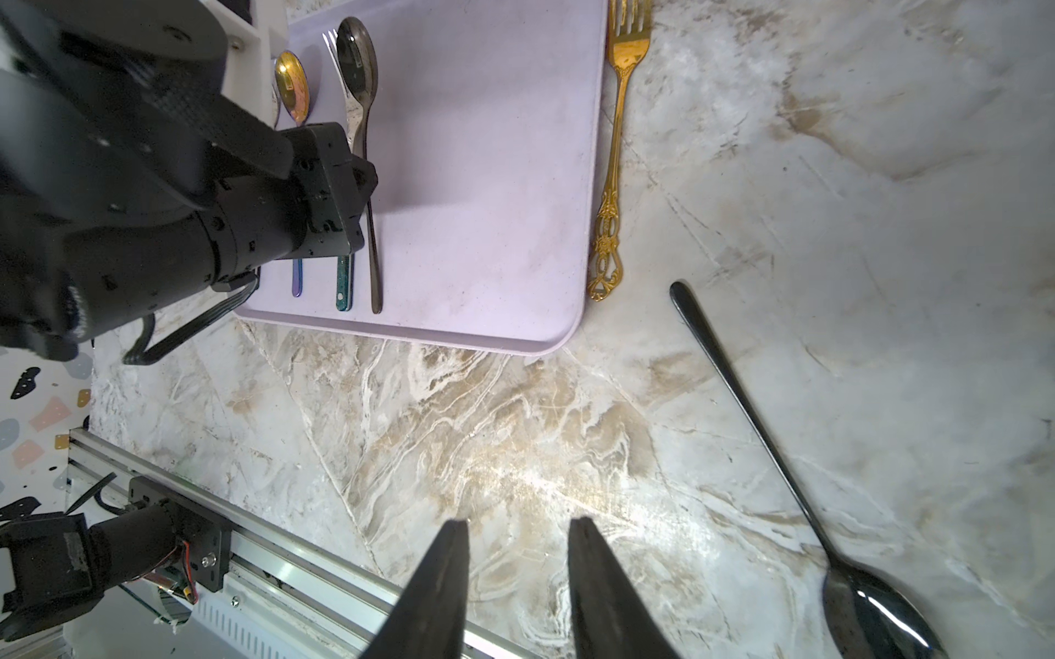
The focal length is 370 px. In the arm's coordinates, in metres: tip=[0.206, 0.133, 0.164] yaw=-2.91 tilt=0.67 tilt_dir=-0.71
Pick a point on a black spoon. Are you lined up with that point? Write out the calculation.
Black spoon: at (877, 625)
Going straight down, the gripper lands at: (624, 429)
Offset right in the picture ≈ 0.112 m
Offset up in the picture ≈ -0.069 m
Picture right, in the arm's axes = (cos(yaw), sin(yaw)) = (cos(-2.91), sin(-2.91)) = (-0.973, -0.230)
Picture up, in the arm's axes = (-sin(yaw), cos(yaw)) = (0.230, -0.973)
Move = offset right × picture right + offset up × picture up = 0.112 × (-0.973, -0.230) + (-0.069) × (0.230, -0.973) = (-0.125, 0.041) m
Goal = tip + move = (0.206, 0.133) + (-0.125, 0.041) = (0.081, 0.174) m
Length of the move = √((-0.125)² + 0.041²) = 0.132 m
Lined up (within 0.02 m)? 0.132 ≥ 0.02, so no
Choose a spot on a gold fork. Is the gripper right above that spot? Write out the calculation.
Gold fork: at (621, 39)
Going straight down, the gripper lands at: (624, 429)
Offset right in the picture ≈ 0.004 m
Offset up in the picture ≈ 0.229 m
Picture right, in the arm's axes = (cos(yaw), sin(yaw)) = (cos(-2.91), sin(-2.91)) = (-0.973, -0.230)
Picture up, in the arm's axes = (-sin(yaw), cos(yaw)) = (0.230, -0.973)
Move = offset right × picture right + offset up × picture up = 0.004 × (-0.973, -0.230) + 0.229 × (0.230, -0.973) = (0.049, -0.224) m
Goal = tip + move = (0.206, 0.133) + (0.049, -0.224) = (0.255, -0.091) m
Length of the move = √(0.049² + (-0.224)²) = 0.229 m
Lined up (within 0.02 m)? 0.229 ≥ 0.02, so no
